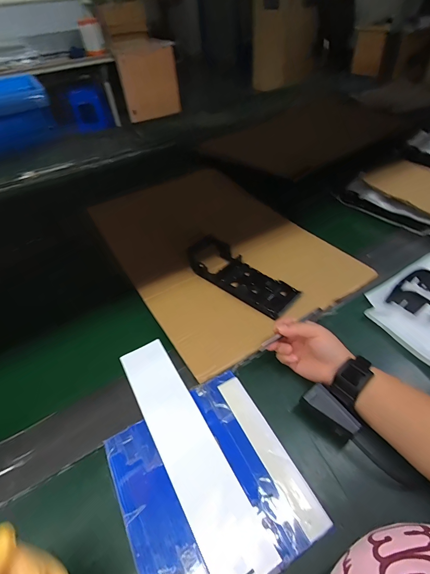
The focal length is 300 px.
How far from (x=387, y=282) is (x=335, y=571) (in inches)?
17.75

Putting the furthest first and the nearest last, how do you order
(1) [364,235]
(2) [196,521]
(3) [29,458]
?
1. (1) [364,235]
2. (3) [29,458]
3. (2) [196,521]

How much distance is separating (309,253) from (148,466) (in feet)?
1.715

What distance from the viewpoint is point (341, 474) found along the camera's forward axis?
14.10 inches

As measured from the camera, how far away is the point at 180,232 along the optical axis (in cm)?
65.2

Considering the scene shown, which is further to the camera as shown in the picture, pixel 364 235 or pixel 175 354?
pixel 364 235

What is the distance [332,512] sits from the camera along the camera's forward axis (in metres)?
0.329

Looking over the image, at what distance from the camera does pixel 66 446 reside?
398 millimetres

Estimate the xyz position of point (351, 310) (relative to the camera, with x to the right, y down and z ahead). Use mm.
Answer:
(231, 40, 514)

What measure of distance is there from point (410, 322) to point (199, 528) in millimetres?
413

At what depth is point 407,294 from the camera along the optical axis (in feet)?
1.597

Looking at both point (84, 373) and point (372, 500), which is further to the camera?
point (84, 373)

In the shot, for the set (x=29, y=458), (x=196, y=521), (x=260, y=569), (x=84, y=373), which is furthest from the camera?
(x=84, y=373)

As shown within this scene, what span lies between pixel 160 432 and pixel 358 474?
245mm

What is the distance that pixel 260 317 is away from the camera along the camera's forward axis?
0.508m

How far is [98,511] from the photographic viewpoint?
13.24 inches

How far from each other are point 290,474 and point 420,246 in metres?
0.559

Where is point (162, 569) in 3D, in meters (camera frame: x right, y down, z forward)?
(-0.052, 0.280, 0.300)

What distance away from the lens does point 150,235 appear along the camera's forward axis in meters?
0.673

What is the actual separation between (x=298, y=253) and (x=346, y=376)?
38.0 centimetres

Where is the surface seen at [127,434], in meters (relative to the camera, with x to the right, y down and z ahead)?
(-0.113, 0.189, 0.390)

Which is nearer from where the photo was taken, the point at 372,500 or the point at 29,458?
the point at 372,500

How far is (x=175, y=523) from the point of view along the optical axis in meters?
0.323
